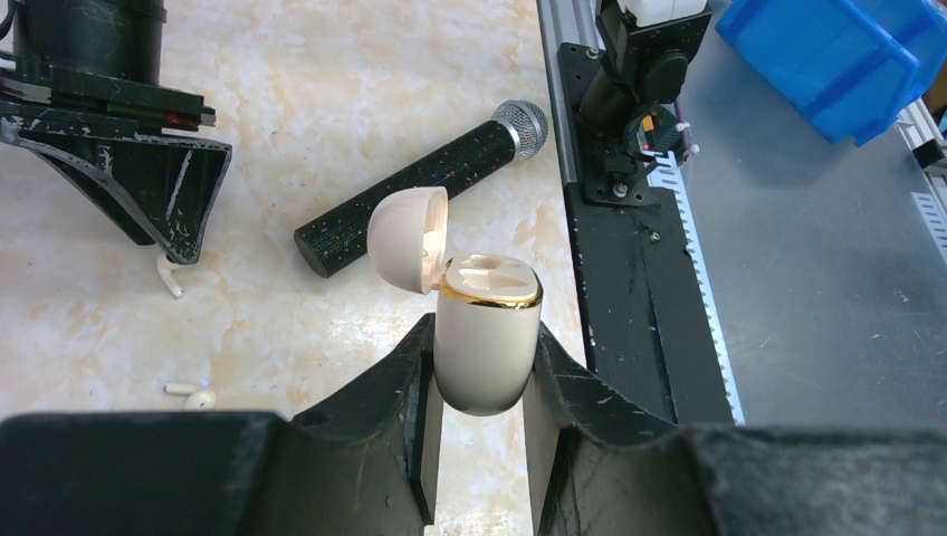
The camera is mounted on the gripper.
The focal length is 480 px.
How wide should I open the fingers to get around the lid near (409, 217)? Around 0.021 m
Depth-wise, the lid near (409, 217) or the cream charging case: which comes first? The cream charging case
